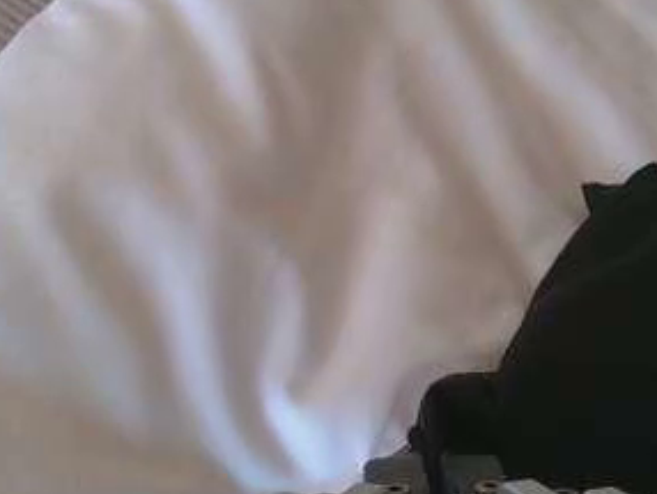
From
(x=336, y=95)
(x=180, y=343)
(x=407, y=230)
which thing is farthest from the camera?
(x=336, y=95)

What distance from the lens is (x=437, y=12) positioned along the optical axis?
1.342ft

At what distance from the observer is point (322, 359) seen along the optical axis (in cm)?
24.9

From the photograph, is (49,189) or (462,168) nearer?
(49,189)

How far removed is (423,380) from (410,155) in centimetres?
10.3

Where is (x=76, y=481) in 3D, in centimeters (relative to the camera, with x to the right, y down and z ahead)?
(-5.5, 5.2, 20.2)

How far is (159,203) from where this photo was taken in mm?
260

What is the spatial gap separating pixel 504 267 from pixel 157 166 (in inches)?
4.77

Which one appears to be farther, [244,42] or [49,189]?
[244,42]

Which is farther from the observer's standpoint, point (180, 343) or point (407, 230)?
point (407, 230)

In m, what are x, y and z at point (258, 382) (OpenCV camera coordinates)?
(-0.018, 0.036, 0.239)

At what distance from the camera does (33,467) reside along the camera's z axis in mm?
201

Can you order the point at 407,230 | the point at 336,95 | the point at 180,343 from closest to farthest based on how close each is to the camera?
the point at 180,343
the point at 407,230
the point at 336,95

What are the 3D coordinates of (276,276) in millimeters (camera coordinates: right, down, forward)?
(-15, 9, 262)

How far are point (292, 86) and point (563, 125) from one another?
13.0cm

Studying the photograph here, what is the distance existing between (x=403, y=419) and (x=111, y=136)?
4.70 inches

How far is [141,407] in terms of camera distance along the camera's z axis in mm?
219

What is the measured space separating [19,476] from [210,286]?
73mm

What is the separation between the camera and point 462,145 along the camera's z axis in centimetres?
35.1

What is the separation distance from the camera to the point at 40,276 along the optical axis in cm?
23.3

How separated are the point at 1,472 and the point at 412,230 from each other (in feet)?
0.505

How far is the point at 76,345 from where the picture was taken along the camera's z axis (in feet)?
0.735

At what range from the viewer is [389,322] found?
0.267 m
